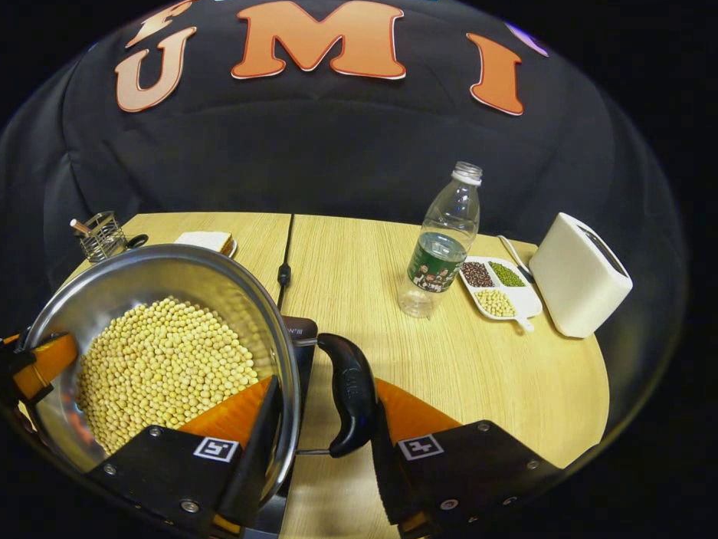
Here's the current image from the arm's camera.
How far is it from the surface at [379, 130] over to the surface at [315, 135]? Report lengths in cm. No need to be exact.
14cm.
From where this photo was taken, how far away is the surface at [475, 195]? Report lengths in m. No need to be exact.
0.23m.
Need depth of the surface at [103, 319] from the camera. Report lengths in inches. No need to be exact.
6in.
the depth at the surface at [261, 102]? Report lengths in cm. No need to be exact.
40cm.
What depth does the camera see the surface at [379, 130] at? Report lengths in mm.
476mm.
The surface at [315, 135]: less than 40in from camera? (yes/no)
Yes.
